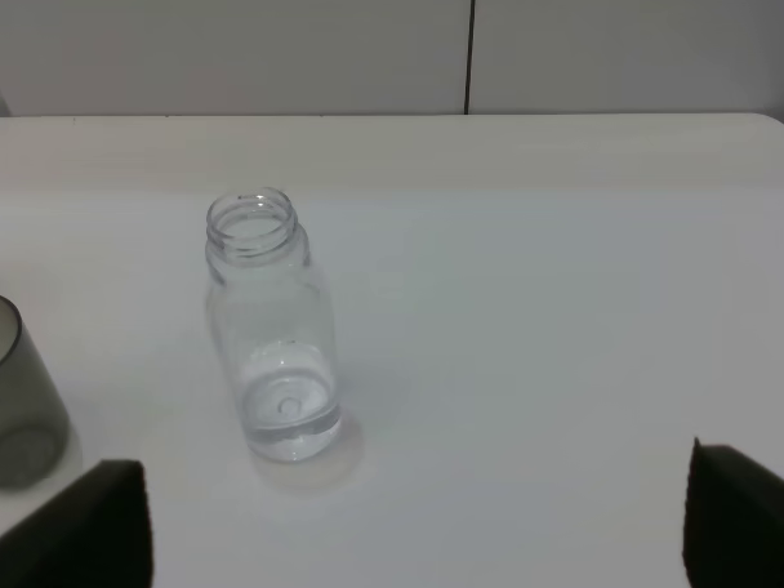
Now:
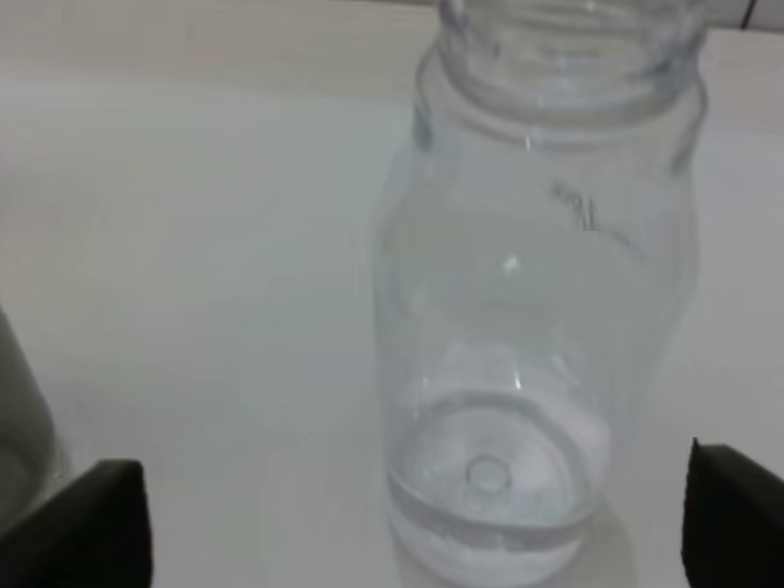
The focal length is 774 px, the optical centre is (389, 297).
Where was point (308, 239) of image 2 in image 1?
[137, 275]
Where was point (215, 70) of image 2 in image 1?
[60, 170]
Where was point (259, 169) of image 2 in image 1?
[100, 236]
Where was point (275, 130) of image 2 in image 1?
[107, 208]
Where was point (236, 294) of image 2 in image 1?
[98, 315]
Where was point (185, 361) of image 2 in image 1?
[75, 356]
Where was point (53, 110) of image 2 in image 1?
out of view
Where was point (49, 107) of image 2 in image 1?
out of view
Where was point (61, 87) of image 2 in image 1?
out of view
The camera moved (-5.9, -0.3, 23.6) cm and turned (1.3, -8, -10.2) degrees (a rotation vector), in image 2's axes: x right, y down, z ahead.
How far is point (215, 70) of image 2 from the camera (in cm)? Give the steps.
Same point in image 1: (60, 170)
Lens distortion: small
With the camera's turn undone = (60, 170) rotated by (-1.3, 8, 10.2) degrees = (206, 149)
Parallax in y = 149 − 70 = 79 px
Pixels from centre = 149 − 297 = -148 px
Depth = (focal length × move down − pixels from centre × move ahead) ÷ parallax = (774 × (-0.3) − (-148) × 23.6) ÷ 79 = (-232.2 − (-3492.8)) ÷ 79 = 3260.6 ÷ 79 = 41.3 cm
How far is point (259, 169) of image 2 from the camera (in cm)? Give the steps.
Same point in image 1: (100, 236)
Lens distortion: small
With the camera's turn undone = (100, 236) rotated by (-1.3, 8, 10.2) degrees = (231, 217)
Parallax in y = 217 − 169 = 48 px
Pixels from centre = 217 − 297 = -80 px
Depth = (focal length × move down − pixels from centre × move ahead) ÷ parallax = (774 × (-0.3) − (-80) × 23.6) ÷ 48 = (-232.2 − (-1888)) ÷ 48 = 1655.8 ÷ 48 = 34.5 cm
